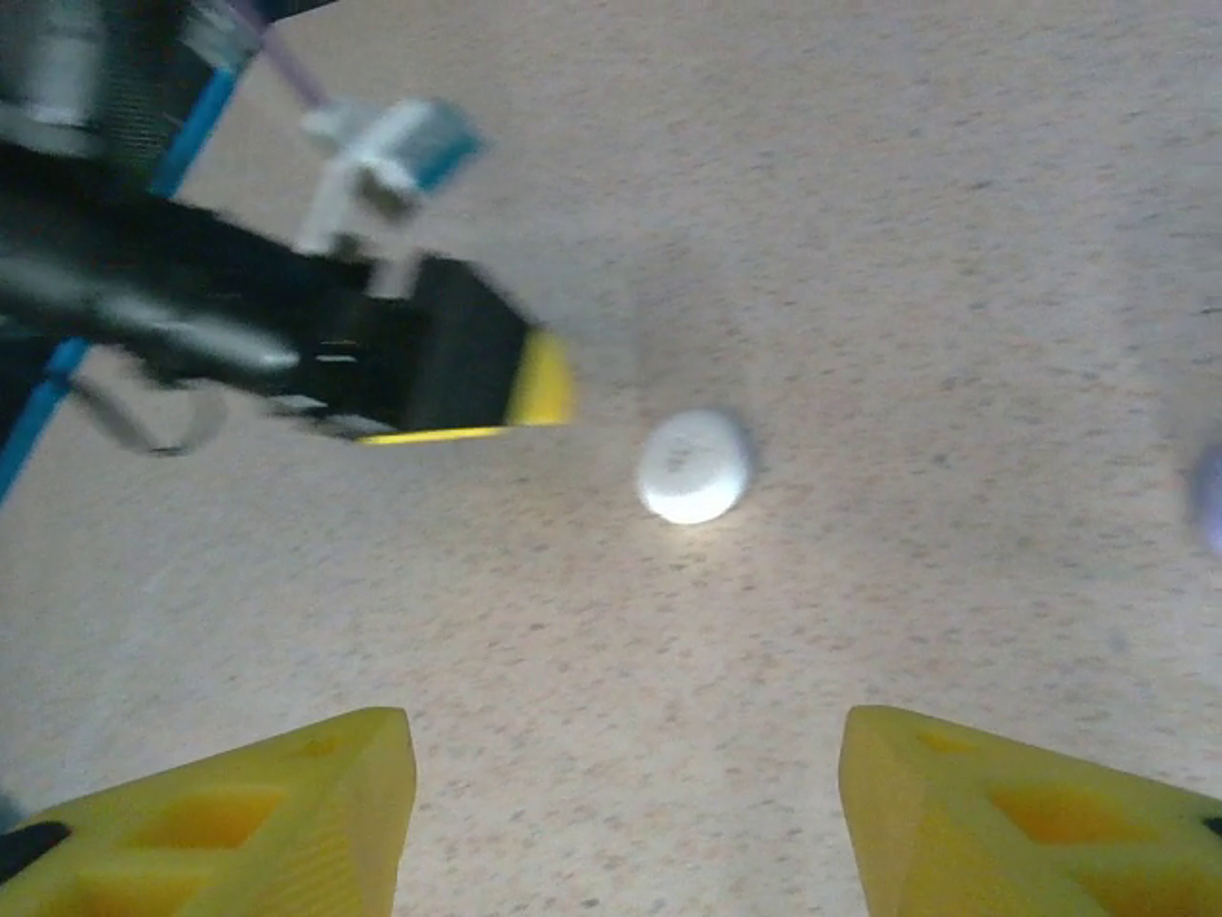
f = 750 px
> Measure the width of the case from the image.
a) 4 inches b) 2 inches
b)
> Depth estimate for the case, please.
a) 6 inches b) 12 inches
b)
